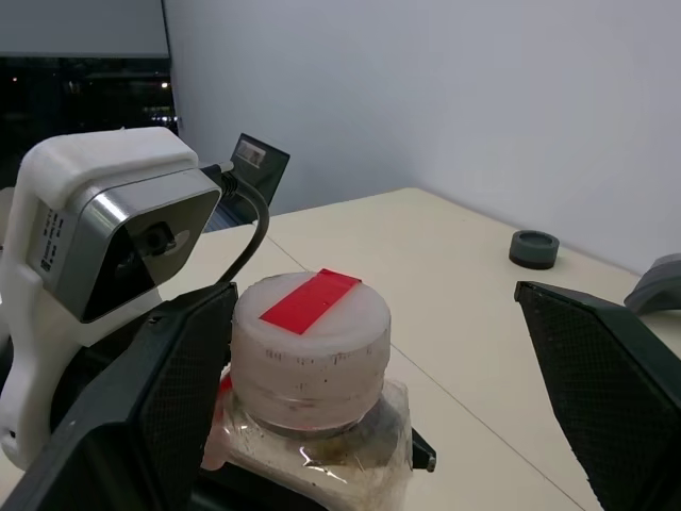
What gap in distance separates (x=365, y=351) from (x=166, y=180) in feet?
0.23

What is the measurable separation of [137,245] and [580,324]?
0.334 ft

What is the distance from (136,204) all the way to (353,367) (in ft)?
0.21

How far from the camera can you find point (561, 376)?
0.276 ft

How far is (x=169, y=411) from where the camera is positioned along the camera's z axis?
6.5 cm

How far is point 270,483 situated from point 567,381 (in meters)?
0.07

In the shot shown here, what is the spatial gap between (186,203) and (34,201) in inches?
1.35

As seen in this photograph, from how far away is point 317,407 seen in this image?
0.303 feet

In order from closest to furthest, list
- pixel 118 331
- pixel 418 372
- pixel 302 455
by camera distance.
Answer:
pixel 302 455
pixel 118 331
pixel 418 372

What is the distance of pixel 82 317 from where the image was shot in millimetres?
108

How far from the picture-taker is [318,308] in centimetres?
10.3

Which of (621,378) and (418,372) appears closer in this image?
(621,378)

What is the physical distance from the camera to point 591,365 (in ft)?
0.24

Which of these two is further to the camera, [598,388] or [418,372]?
[418,372]

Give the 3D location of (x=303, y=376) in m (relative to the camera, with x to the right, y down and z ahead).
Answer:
(-0.007, 0.026, 0.089)

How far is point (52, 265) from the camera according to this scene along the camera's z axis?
103 millimetres

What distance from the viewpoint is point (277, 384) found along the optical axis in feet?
0.30

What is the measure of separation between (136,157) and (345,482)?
9.4cm

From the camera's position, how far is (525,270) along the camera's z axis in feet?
1.97

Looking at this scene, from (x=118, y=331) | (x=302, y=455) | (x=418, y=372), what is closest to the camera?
(x=302, y=455)

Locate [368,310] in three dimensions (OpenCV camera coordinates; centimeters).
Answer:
(0.8, 1.4, 10.3)

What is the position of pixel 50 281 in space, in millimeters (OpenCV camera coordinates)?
(-72, 7, 105)
